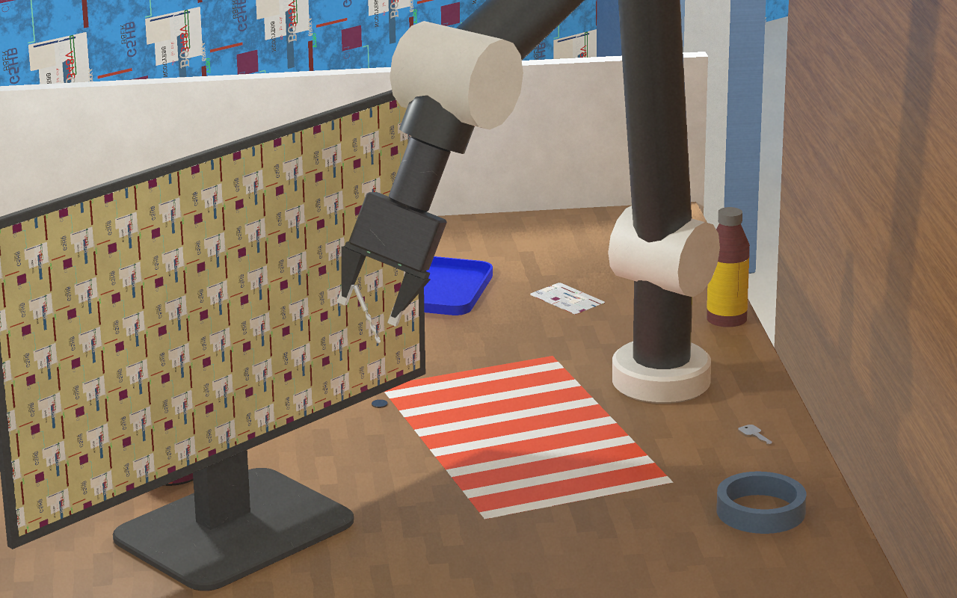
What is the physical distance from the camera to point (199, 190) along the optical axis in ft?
8.369

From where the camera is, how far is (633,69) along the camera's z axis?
2.834m

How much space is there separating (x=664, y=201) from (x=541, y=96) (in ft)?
2.008

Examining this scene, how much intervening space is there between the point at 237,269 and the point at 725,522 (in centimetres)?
59.1

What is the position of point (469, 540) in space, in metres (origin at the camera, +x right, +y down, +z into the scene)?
(-0.009, 0.257, 2.708)

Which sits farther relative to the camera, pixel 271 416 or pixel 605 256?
pixel 605 256

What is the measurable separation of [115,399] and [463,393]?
588mm

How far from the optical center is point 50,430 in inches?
98.62

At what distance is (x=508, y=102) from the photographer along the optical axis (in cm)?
250.7

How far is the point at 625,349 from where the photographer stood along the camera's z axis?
3.055 metres

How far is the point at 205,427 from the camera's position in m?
2.652

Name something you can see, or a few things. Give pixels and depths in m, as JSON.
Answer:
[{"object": "card", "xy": [567, 298], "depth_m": 3.275}]

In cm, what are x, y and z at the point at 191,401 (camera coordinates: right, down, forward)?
(-29.6, 10.5, 262.6)

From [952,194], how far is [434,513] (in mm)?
664

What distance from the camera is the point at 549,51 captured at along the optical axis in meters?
6.124

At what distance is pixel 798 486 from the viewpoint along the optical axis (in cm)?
276.0

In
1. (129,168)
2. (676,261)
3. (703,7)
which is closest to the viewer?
(676,261)

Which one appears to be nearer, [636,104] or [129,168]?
[636,104]
